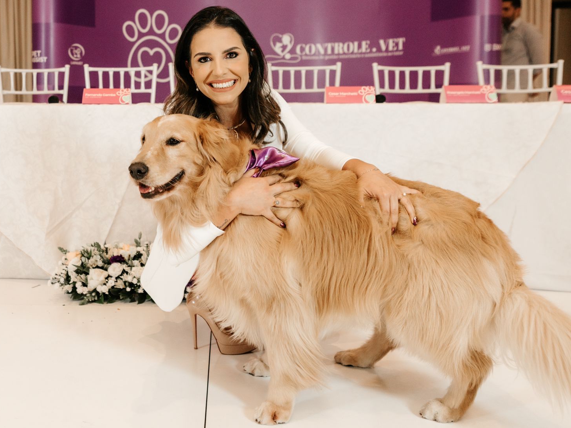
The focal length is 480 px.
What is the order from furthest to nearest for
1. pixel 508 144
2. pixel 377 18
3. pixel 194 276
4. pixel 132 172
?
pixel 377 18
pixel 508 144
pixel 194 276
pixel 132 172

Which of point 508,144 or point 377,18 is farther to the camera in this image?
point 377,18

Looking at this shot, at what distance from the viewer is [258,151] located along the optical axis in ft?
5.29

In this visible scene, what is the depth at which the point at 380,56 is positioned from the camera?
7220 millimetres

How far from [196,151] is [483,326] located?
40.6 inches

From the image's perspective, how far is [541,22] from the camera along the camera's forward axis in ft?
25.1

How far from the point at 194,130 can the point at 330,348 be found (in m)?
1.21

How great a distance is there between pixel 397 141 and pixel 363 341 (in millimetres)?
1152

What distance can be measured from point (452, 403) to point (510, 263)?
0.49 meters

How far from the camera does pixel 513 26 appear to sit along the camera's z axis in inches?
272

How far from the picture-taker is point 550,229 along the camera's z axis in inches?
106

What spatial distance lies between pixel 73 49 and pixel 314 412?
7100 mm

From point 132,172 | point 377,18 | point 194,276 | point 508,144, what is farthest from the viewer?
point 377,18

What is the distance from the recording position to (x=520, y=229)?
2719 millimetres

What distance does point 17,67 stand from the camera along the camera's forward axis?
789 centimetres

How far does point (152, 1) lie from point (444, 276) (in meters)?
7.15

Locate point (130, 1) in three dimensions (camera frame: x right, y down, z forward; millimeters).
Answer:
(-2355, -3226, 7212)

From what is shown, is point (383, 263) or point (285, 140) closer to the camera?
point (383, 263)

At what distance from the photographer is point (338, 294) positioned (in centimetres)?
157

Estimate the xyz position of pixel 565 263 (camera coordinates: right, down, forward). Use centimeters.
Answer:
(160, 28, 272)

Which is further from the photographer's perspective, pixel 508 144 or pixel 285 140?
pixel 508 144

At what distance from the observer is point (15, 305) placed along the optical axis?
251 cm

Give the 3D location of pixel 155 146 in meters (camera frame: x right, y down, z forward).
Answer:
(-0.40, -0.21, 1.48)
